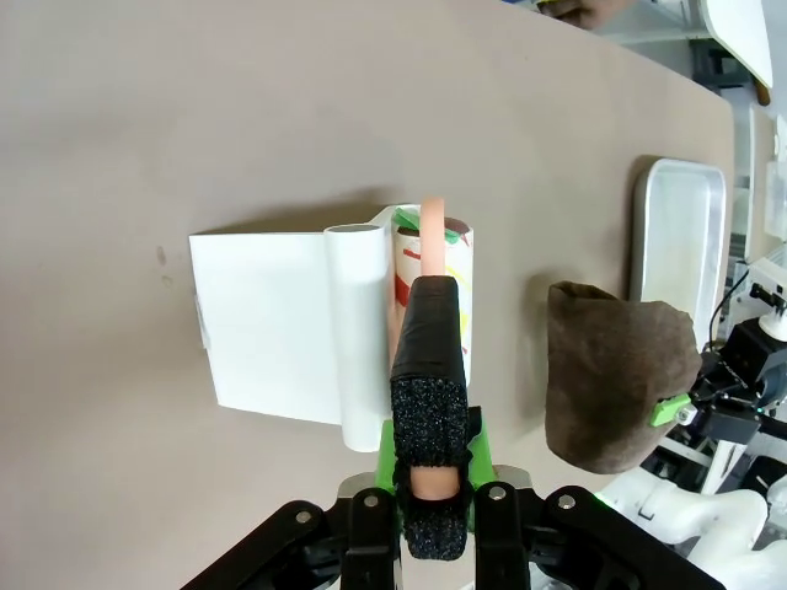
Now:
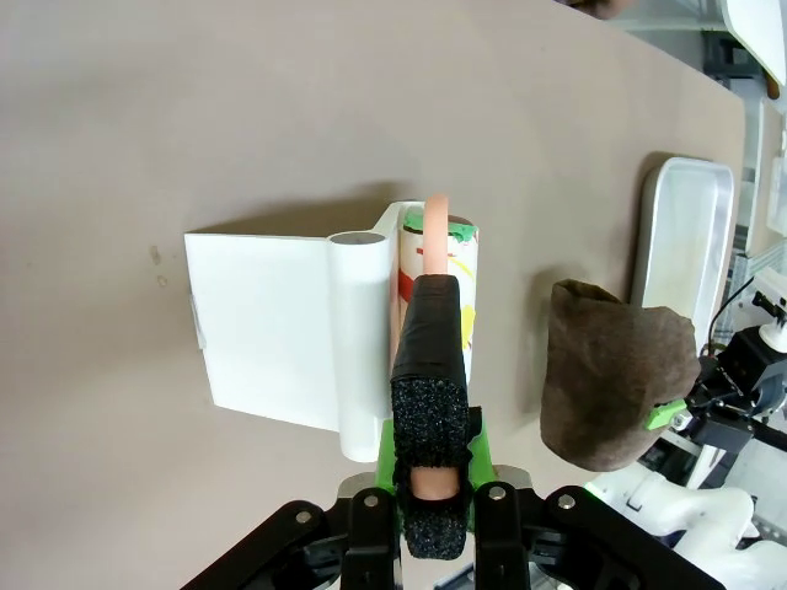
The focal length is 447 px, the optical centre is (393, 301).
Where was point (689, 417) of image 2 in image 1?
[694, 411]
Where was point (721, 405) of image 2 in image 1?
[725, 397]
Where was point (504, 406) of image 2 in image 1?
[505, 410]
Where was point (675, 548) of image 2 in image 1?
[685, 553]
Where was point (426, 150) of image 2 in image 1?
[417, 156]
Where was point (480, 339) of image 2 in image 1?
[477, 344]
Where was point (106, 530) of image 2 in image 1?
[111, 535]
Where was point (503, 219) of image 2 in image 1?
[496, 222]
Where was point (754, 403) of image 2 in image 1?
[759, 394]
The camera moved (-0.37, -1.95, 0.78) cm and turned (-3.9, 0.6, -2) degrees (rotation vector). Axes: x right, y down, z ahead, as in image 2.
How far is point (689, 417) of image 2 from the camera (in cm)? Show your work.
Match in image 1: (694, 411)
Lens distortion: too large to triangulate
Estimated depth: about 30.8 cm
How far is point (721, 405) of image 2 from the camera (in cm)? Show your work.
Match in image 1: (725, 397)
Lens distortion: too large to triangulate
Estimated depth: about 31.4 cm
